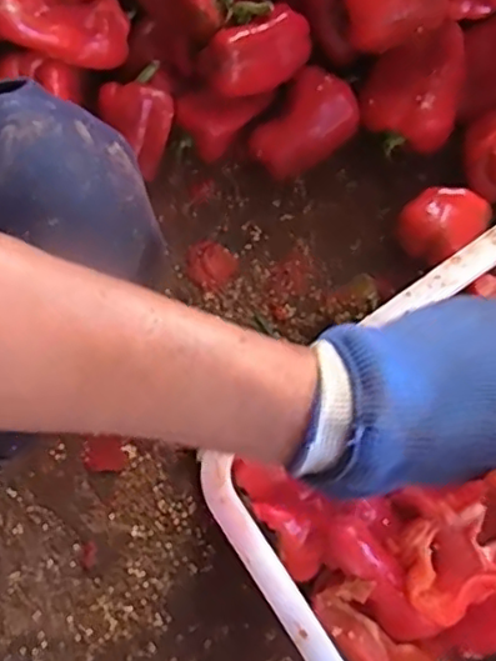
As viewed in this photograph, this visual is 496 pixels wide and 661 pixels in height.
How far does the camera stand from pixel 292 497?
0.57 metres

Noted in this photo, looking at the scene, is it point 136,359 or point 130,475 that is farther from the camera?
point 130,475

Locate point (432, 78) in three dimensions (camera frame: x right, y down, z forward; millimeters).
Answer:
(176, -241, 666)

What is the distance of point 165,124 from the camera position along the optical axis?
63.5cm

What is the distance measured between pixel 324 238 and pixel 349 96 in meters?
0.14

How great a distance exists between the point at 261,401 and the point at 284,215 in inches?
18.57

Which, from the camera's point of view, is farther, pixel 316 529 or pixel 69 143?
pixel 316 529

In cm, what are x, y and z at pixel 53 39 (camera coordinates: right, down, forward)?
(-16.6, -24.8, 58.1)

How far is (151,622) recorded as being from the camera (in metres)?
0.65

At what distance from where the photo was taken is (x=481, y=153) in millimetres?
686

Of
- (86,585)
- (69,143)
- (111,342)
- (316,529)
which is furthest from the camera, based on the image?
(86,585)

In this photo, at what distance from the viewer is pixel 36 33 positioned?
1.868ft

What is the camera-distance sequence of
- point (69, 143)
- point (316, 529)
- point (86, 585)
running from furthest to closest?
point (86, 585) → point (316, 529) → point (69, 143)

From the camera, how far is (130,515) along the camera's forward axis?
66.2cm

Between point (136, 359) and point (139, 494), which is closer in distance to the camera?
point (136, 359)

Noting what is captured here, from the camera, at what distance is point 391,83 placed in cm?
67.1

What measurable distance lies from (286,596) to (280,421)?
163 millimetres

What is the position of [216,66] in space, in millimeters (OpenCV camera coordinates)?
(-28, -240, 628)

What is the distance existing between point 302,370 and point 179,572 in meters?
0.44

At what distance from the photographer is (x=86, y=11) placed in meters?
0.61

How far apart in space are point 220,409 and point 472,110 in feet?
1.80

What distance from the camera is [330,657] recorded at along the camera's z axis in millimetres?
385

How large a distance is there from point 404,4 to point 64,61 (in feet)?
1.00
